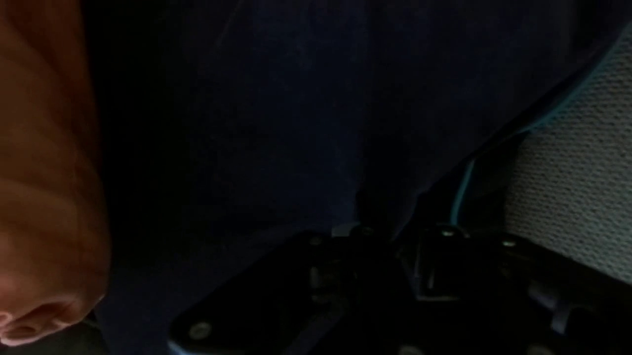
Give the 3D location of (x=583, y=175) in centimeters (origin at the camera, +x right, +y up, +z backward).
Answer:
(12.0, 0.1, -16.5)

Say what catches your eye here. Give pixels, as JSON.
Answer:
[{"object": "orange pillow", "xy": [45, 197]}]

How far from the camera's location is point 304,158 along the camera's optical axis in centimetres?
16.6

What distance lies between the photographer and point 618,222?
165 mm

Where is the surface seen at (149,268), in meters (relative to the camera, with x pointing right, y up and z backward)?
(-0.091, -0.049, -0.196)

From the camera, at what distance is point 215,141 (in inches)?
6.69

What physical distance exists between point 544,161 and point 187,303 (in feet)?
0.65

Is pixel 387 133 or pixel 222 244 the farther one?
pixel 222 244

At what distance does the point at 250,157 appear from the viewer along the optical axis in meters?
0.17

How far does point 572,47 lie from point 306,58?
0.10 meters

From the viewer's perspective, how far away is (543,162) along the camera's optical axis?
169 millimetres

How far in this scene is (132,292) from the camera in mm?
203

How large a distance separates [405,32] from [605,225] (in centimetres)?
13.0

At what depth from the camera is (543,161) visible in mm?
169

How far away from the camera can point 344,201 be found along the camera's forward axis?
0.17m

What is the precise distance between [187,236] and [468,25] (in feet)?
0.52

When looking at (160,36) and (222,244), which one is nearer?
(160,36)

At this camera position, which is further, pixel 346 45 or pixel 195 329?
pixel 346 45
